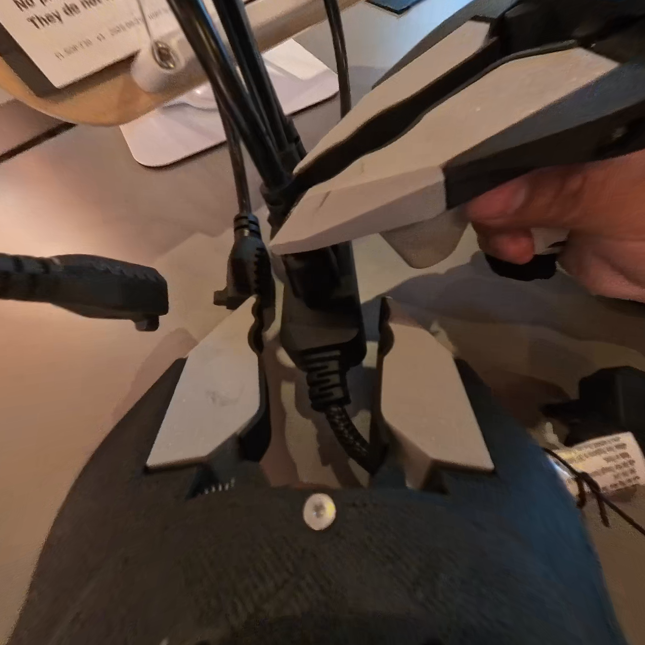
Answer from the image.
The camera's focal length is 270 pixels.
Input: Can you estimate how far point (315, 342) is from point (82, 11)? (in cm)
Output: around 20.5 cm
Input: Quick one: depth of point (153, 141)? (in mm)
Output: around 267 mm
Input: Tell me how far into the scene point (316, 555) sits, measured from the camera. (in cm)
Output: around 4.5 cm
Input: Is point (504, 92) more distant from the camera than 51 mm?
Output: yes
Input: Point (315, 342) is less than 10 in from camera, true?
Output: yes
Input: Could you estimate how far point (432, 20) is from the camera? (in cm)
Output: around 33.7 cm
